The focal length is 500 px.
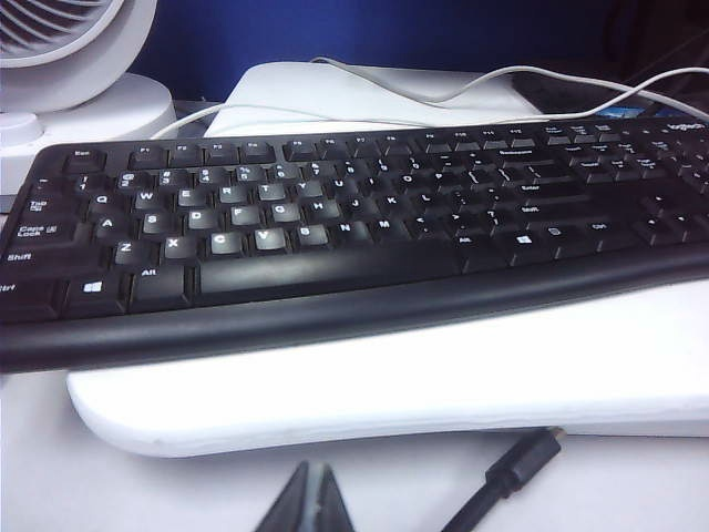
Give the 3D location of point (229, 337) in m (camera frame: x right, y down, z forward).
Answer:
(-0.052, 0.027, 0.195)

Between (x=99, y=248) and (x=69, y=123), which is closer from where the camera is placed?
(x=99, y=248)

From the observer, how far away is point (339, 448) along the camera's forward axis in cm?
22.5

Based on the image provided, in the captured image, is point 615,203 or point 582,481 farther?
point 615,203

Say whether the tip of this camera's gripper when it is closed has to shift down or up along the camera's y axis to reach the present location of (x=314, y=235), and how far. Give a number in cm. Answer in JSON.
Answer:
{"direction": "up", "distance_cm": 5.3}

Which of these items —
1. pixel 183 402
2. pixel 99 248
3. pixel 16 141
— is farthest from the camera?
pixel 16 141

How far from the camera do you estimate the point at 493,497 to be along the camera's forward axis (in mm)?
202

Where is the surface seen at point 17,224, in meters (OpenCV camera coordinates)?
(-0.153, -0.019, 0.223)

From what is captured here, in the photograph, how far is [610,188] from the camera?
278mm

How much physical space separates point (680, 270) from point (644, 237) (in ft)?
0.075

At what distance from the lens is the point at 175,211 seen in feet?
0.785

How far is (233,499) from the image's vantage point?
20.7cm

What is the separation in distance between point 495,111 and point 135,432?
396 mm

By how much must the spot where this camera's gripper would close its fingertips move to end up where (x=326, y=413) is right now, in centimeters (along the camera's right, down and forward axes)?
(-0.4, 1.5, 8.8)

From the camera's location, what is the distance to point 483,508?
20.0cm

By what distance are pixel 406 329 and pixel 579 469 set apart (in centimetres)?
10.0

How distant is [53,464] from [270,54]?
18.17 inches

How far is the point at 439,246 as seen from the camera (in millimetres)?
231

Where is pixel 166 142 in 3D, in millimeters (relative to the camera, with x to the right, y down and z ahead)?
(-112, -71, 288)

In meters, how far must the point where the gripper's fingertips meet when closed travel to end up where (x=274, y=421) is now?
0.091

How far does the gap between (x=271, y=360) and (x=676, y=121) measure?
12.84 inches

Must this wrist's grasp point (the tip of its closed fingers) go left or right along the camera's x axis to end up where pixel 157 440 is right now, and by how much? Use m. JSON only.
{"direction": "left", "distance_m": 0.063}

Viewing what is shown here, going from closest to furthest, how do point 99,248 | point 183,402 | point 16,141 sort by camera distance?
point 183,402
point 99,248
point 16,141

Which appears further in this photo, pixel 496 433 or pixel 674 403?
pixel 496 433

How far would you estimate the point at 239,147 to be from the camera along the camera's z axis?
28.7 cm

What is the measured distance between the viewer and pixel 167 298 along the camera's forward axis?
0.199 meters

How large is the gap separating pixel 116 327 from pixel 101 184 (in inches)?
3.82
